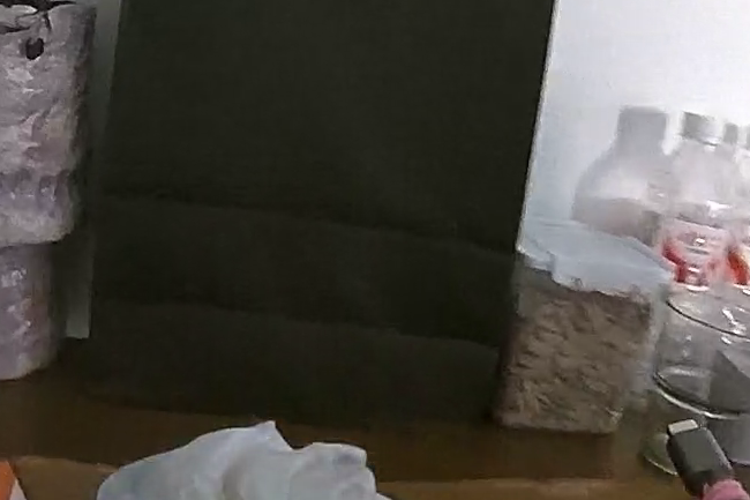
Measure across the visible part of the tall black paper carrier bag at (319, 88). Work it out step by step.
Real size ≈ 24.5 cm
Edges: (117, 60), (535, 118)
Apparent size = sqrt((535 - 117)^2 + (118 - 60)^2) = 422 px
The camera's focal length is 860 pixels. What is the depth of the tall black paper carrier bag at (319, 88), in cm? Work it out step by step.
Distance = focal length * real size / apparent size = 860 * 24.5 / 422 = 49.9 cm
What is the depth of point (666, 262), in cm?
54.8
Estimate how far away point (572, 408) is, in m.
0.561
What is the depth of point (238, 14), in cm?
47.0
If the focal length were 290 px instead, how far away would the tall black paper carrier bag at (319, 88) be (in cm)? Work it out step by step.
Distance = focal length * real size / apparent size = 290 * 24.5 / 422 = 16.8 cm
